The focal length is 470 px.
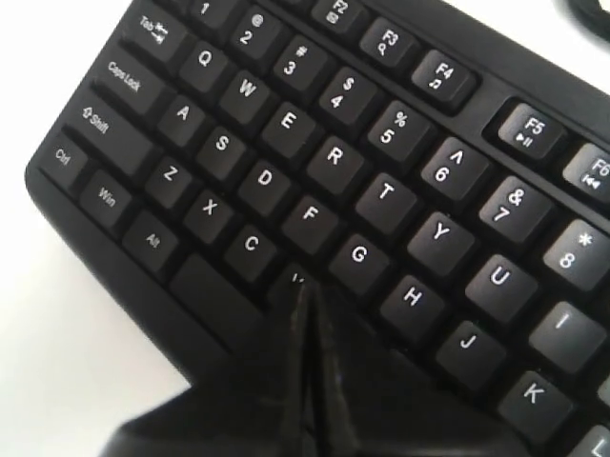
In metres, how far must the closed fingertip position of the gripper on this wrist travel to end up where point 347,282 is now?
0.024

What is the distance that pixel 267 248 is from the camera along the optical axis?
5.75 inches

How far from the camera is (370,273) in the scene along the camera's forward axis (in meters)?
0.136

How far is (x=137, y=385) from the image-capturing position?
0.570 ft

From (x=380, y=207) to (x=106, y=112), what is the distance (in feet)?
0.341

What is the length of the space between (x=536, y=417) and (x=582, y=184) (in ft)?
0.199

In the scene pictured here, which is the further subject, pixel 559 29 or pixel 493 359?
pixel 559 29

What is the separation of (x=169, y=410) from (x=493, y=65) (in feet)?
0.398

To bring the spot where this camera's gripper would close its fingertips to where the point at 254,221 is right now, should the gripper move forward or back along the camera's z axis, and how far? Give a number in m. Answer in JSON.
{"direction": "forward", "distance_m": 0.030}

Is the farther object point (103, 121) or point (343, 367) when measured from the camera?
point (103, 121)

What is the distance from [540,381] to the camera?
12.1cm

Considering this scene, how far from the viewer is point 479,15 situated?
15.6cm

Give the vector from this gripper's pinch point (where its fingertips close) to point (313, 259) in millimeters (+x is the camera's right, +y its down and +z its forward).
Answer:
(1, -18, 21)

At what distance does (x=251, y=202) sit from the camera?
14.9 cm

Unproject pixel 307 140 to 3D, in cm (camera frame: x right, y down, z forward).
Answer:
(0.1, -2.1, 14.5)

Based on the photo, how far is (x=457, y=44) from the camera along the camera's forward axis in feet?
0.448

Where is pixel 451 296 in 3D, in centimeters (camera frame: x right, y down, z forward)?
(4.1, 2.4, 13.1)

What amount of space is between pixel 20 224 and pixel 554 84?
20.1cm

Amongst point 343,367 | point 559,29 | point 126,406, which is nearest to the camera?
point 343,367

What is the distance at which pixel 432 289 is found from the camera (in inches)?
5.18

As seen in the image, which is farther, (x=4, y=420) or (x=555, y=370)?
(x=4, y=420)

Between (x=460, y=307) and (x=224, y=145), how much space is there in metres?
0.088

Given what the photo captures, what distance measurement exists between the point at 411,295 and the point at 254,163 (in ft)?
0.210

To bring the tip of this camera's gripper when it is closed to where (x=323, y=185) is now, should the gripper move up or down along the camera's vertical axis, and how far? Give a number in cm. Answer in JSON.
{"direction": "up", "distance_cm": 4.1}

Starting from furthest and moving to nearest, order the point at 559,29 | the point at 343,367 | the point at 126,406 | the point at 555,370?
1. the point at 126,406
2. the point at 559,29
3. the point at 555,370
4. the point at 343,367

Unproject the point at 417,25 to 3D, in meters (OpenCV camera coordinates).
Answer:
(0.033, -0.054, 0.140)

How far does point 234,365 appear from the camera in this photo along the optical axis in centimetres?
7.6
